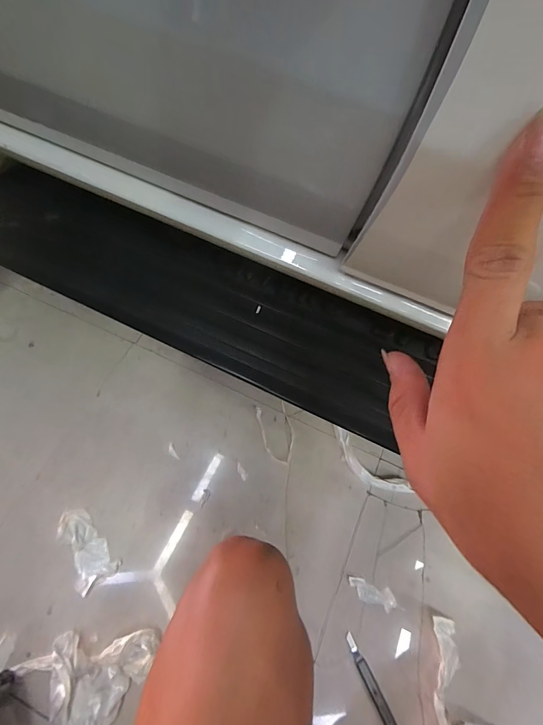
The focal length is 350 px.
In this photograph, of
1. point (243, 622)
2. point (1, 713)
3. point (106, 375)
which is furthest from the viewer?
point (106, 375)

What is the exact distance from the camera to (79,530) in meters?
0.645

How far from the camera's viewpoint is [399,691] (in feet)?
1.878

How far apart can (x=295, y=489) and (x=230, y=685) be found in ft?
1.269

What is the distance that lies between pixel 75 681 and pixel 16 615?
0.150 meters

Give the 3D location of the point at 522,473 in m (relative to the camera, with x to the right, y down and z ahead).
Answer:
(0.081, 0.036, 0.112)

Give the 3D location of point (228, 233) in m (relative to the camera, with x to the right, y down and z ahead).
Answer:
(-0.038, -0.114, 0.308)

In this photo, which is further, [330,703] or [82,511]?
[82,511]

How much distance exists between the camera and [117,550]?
63.9 centimetres

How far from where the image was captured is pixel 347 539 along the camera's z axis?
0.653 metres

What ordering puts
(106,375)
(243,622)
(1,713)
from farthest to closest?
(106,375)
(1,713)
(243,622)

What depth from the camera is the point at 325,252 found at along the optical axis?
0.301m

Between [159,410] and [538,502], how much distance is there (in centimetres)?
72.8

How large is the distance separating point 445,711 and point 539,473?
2.321 feet

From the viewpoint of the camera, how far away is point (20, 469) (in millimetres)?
701

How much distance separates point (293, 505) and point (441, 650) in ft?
1.106

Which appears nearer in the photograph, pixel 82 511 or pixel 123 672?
pixel 123 672

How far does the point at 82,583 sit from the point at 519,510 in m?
0.729

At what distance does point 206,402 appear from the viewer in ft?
2.477

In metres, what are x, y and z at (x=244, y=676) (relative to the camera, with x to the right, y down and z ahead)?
(-0.025, 0.295, 0.329)

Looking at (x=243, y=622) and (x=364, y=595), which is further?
(x=364, y=595)

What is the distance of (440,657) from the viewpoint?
1.937 ft

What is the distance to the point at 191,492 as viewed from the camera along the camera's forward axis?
69.0cm
